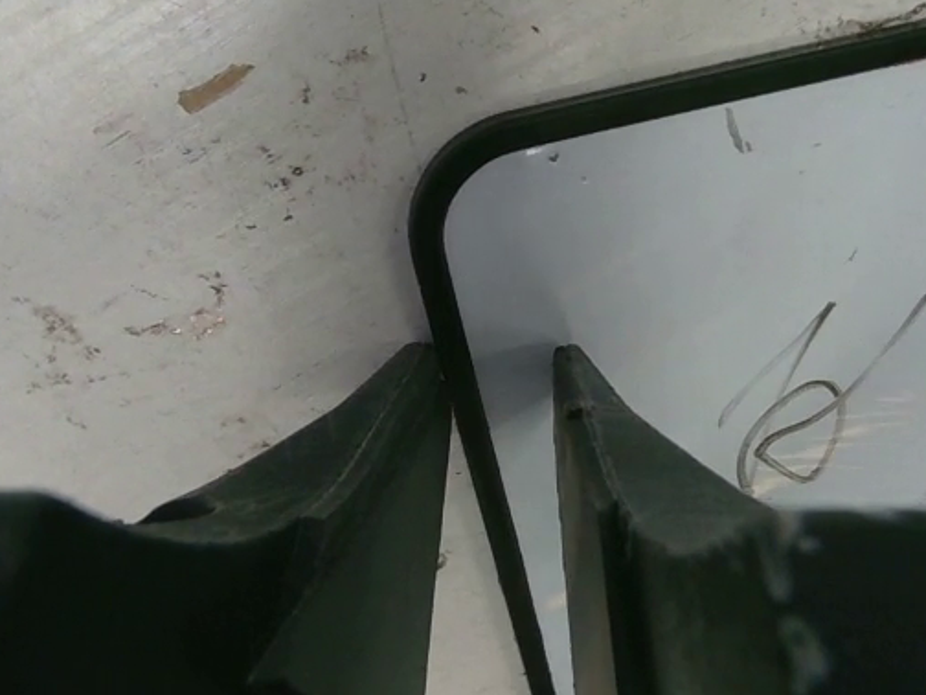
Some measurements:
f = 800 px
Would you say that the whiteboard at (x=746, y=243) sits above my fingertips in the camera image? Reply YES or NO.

YES.

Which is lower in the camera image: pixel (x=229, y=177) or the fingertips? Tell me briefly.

The fingertips are lower in the camera image.

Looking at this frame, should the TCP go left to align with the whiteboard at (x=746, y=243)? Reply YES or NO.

NO

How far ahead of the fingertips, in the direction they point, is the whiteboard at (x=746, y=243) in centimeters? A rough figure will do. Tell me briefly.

About 2 centimetres along the axis.

